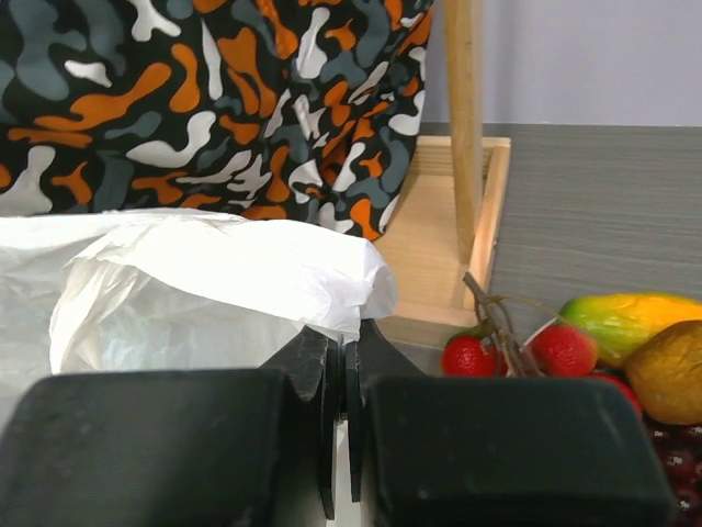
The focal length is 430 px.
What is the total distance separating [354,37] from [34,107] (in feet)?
0.812

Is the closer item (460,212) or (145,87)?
(145,87)

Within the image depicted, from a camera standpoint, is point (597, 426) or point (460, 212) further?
point (460, 212)

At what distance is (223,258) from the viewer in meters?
0.113

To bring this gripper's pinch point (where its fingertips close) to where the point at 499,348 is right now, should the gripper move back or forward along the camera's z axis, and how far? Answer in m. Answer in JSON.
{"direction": "forward", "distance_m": 0.155}

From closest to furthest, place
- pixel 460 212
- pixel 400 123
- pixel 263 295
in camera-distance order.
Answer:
pixel 263 295 < pixel 460 212 < pixel 400 123

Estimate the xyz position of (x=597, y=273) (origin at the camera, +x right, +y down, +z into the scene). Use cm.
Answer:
(22.7, 1.0, 39.6)

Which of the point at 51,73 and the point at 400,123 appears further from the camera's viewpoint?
the point at 400,123

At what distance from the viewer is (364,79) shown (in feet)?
1.290

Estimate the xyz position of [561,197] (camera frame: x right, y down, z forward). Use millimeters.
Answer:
(223, -70, 458)

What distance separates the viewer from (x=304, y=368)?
0.087m

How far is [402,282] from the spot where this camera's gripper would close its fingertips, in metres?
0.289

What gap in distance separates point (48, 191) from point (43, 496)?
0.935 feet

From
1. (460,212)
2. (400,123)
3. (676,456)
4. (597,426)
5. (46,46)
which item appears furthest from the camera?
(400,123)

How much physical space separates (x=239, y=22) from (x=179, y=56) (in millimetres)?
59

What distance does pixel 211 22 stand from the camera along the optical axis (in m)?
0.274

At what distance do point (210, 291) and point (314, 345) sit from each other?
0.099 ft

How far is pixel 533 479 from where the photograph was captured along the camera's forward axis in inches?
1.16

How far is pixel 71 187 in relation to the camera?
273 millimetres

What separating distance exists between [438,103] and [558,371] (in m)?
0.398

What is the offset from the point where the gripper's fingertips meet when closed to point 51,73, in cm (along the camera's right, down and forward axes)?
(-15.1, -11.5, 6.7)

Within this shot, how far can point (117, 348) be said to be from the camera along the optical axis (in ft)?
0.518

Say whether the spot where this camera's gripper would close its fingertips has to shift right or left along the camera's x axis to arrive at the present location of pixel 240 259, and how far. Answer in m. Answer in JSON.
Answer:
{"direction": "left", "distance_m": 0.027}

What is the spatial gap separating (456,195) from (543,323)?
0.457 feet

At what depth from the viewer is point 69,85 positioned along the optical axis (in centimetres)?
22.4

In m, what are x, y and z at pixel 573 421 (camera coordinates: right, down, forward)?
(0.017, 0.012, 0.032)

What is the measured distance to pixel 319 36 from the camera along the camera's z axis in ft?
1.152
